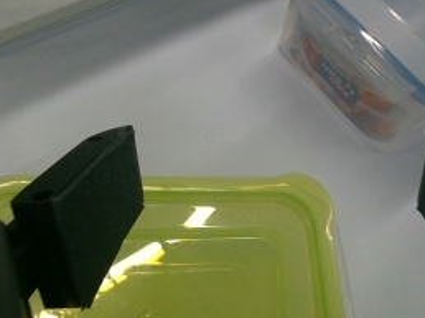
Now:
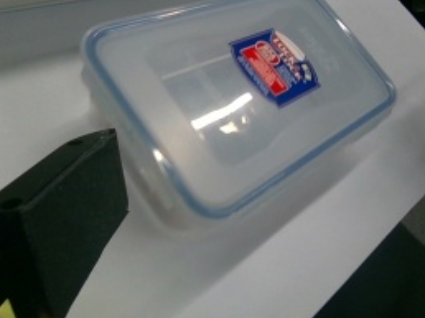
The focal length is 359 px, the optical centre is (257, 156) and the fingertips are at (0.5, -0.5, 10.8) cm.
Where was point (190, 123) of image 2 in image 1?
[404, 25]
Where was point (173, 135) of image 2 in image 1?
[392, 36]
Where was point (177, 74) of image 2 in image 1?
out of view
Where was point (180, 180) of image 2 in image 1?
[408, 73]
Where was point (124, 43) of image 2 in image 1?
out of view
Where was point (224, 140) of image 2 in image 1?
out of view
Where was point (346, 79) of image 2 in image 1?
out of view
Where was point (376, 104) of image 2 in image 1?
out of view
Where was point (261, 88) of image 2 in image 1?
out of view
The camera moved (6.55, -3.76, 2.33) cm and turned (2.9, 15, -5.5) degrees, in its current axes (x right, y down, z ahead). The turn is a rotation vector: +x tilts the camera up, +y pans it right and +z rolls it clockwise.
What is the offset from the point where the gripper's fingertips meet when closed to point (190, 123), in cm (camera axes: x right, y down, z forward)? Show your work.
Same point in image 1: (404, 25)
Lens distortion: small
With the camera's turn undone = (404, 25) rotated by (-2.9, -15, 5.5) degrees = (311, 63)
Parallax in x = 311 − 190 = 121 px
Pixels from centre = 311 − 257 = 54 px
Depth = (focal length × move right − pixels from centre × move ahead) ÷ parallax = (359 × 6.55 − 54 × 2.33) ÷ 121 = (2351.45 − 125.82) ÷ 121 = 2225.63 ÷ 121 = 18.4 cm
Right of the camera = (x − centre x) × depth ÷ focal length = (190 − 257) × 18.4 ÷ 359 = -3.4 cm
Down from the camera = (y − centre y) × depth ÷ focal length = (123 − 156) × 18.4 ÷ 359 = -1.7 cm
From the fingertips = (right, down, depth) − fingertips = (-3.4, -1.7, 18.4) − (0.5, -0.5, 10.8) = (-3.9, -1.2, 7.6) cm
Is that point where the fingertips would close? no
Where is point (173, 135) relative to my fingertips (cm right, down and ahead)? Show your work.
Same point in image 1: (392, 36)
Lens distortion: small
With the camera's turn undone = (392, 36) rotated by (-2.9, -15, 5.5) degrees = (300, 71)
Parallax in x = 300 − 173 = 127 px
Pixels from centre = 300 − 257 = 43 px
Depth = (focal length × move right − pixels from centre × move ahead) ÷ parallax = (359 × 6.55 − 43 × 2.33) ÷ 127 = (2351.45 − 100.19) ÷ 127 = 2251.26 ÷ 127 = 17.7 cm
Right of the camera = (x − centre x) × depth ÷ focal length = (173 − 257) × 17.7 ÷ 359 = -4.1 cm
Down from the camera = (y − centre y) × depth ÷ focal length = (135 − 156) × 17.7 ÷ 359 = -1.0 cm
From the fingertips = (right, down, depth) − fingertips = (-4.1, -1.0, 17.7) − (0.5, -0.5, 10.8) = (-4.6, -0.5, 6.9) cm
Is that point where the fingertips would close? no
